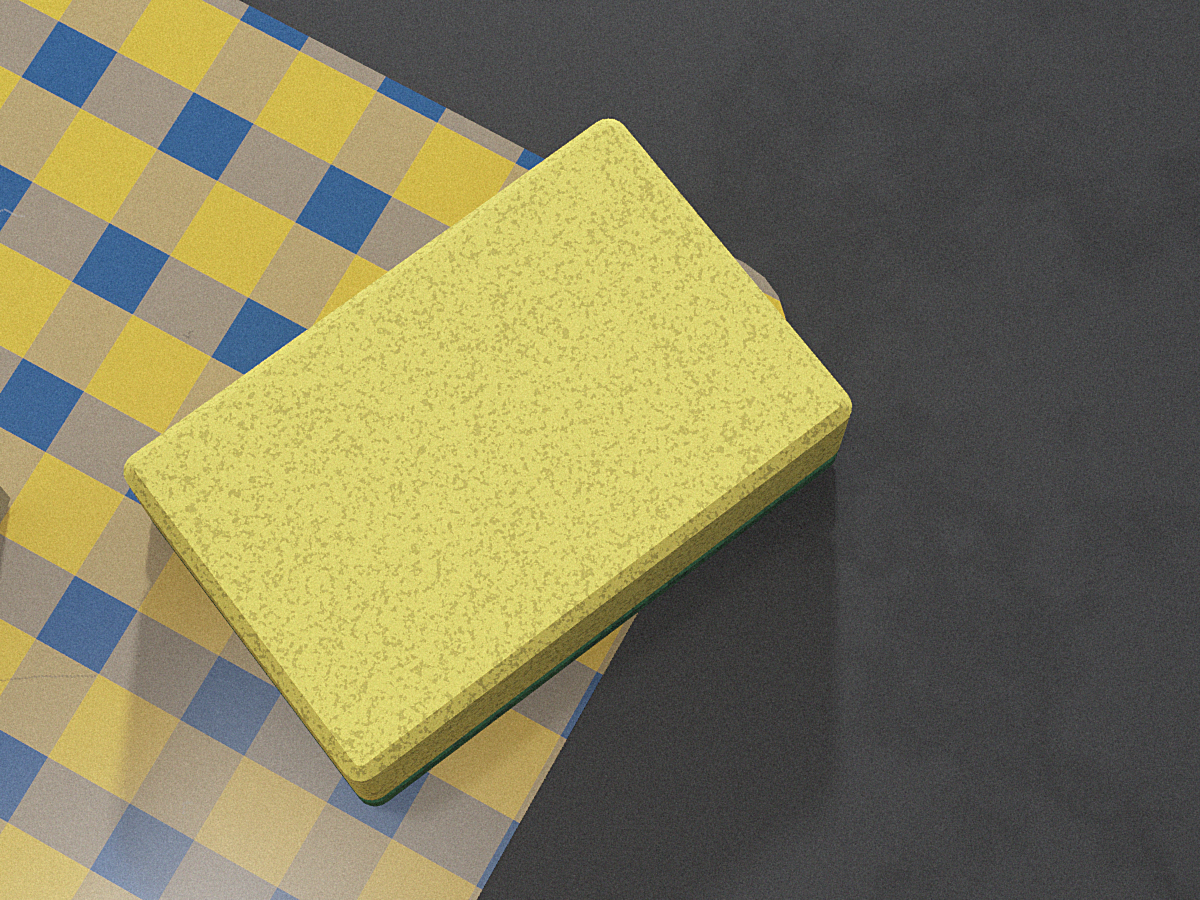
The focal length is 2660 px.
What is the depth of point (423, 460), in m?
0.410
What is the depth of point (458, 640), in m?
0.403
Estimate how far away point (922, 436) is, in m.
0.443
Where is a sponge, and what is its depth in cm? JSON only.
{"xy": [491, 458], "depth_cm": 41.0}
